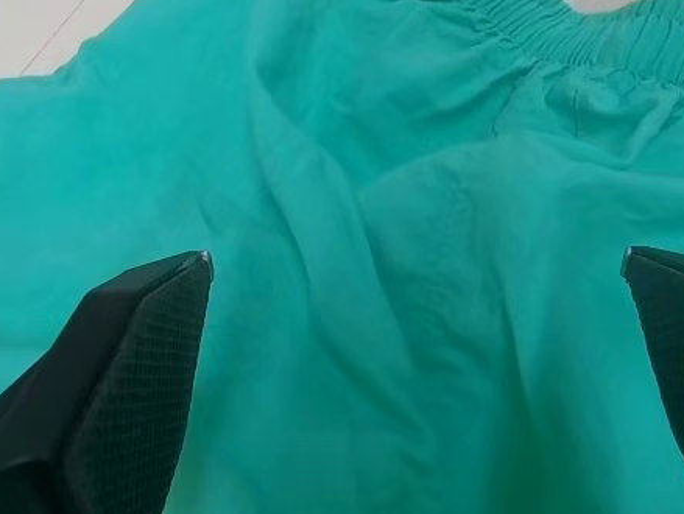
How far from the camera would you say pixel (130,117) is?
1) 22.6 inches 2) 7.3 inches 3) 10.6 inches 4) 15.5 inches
2)

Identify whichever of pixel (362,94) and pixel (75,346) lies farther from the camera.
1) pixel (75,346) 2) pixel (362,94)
2)

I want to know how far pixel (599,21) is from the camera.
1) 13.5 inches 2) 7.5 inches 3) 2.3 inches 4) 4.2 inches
2)

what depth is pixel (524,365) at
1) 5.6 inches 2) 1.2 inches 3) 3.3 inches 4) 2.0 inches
1)

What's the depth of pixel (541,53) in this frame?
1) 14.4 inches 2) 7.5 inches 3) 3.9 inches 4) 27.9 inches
2)

